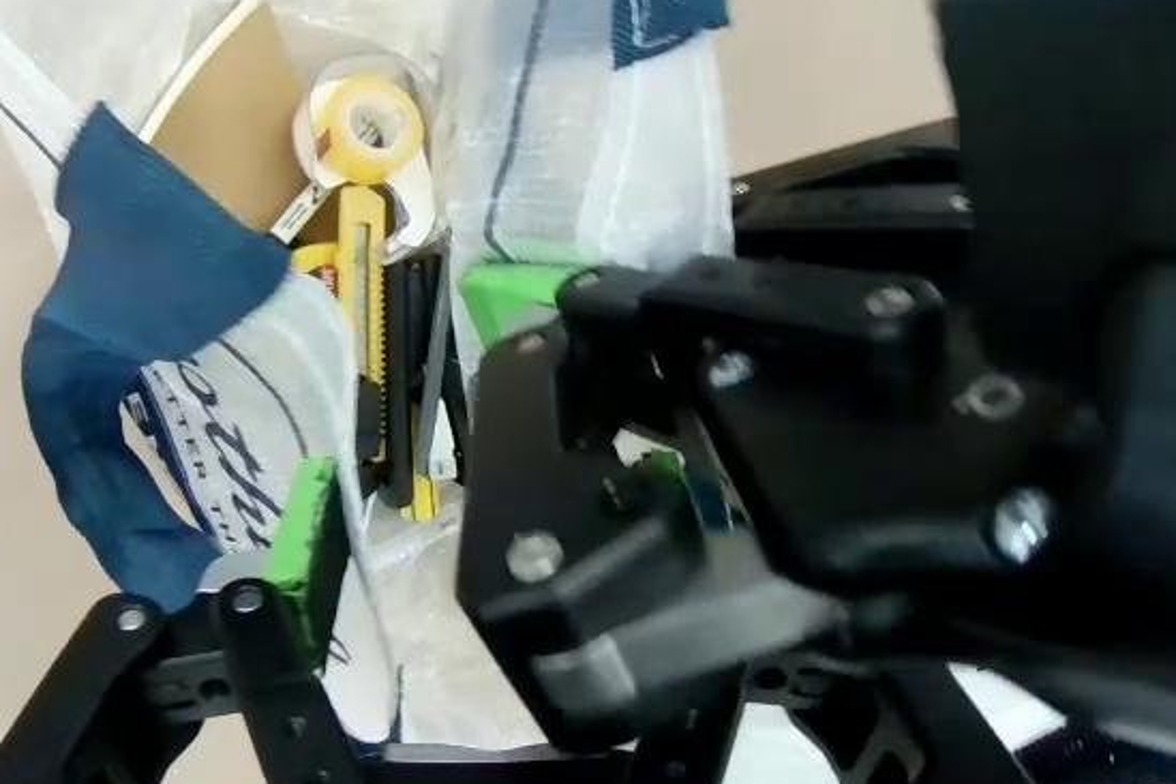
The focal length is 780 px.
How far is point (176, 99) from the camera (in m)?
0.335
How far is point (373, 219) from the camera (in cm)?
35.7
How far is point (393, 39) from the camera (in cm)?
36.5
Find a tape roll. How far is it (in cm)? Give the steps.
Location: (369, 125)
Opposite edges: (314, 136), (423, 126)
Size in pixels = √((423 − 314)² + (136 − 126)²) = 109 px
Real size ≈ 5.3 cm
Distance = focal length × real size / size in pixels = 780 × 5.3 / 109 = 37.9 cm
